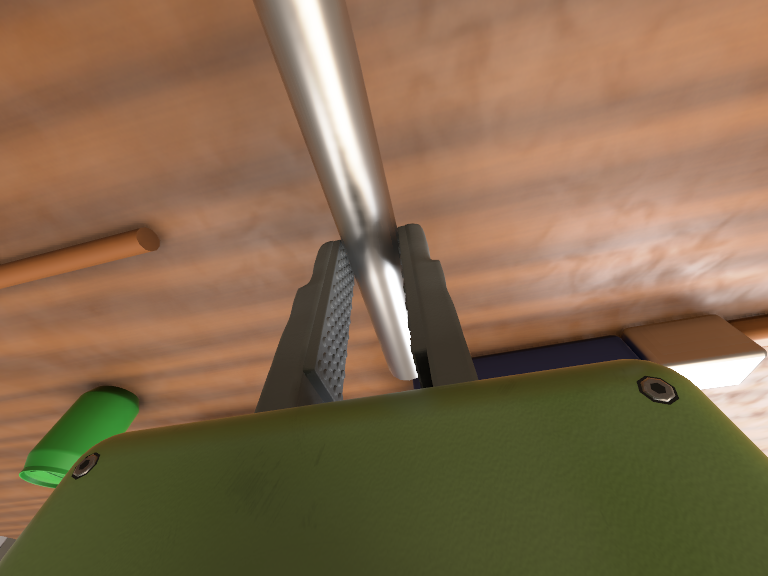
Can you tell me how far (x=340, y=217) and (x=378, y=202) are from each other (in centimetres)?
1.6

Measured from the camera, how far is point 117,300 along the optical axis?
25.4 cm

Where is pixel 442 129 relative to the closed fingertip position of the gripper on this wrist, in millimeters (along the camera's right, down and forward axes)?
(41, -74, 32)

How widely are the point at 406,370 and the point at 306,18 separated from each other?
15.9cm

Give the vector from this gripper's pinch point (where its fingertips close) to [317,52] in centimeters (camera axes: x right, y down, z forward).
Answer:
(-1.4, -4.1, -6.5)

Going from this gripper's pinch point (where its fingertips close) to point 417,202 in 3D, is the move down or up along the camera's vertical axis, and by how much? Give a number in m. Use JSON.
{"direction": "up", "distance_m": 0.037}

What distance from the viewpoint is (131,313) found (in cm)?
26.4

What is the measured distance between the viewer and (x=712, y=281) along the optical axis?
0.256 metres

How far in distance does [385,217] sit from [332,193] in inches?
0.89

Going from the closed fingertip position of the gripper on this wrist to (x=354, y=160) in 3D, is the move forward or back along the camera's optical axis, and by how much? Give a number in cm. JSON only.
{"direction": "back", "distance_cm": 4.6}

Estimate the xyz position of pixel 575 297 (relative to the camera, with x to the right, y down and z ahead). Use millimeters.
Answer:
(179, 9, 264)

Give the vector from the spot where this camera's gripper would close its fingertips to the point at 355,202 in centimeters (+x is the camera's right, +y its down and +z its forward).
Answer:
(-0.6, -0.7, -3.8)

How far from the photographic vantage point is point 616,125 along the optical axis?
6.95 inches

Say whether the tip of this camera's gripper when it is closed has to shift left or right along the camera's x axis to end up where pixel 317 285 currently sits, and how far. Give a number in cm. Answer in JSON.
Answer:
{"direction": "left", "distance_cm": 1.9}

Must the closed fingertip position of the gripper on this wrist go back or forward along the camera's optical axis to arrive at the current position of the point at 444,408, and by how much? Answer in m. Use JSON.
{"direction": "back", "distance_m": 0.100}

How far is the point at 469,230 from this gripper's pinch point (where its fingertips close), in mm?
105

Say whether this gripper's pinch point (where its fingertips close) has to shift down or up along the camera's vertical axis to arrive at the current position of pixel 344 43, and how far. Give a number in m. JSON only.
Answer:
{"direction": "up", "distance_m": 0.045}

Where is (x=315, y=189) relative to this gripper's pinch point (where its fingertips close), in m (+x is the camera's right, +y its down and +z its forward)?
(-0.043, -0.044, 0.053)

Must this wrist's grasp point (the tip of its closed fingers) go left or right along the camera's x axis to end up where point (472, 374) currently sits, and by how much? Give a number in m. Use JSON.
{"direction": "right", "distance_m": 0.024}

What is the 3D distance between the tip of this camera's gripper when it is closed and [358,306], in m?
0.130
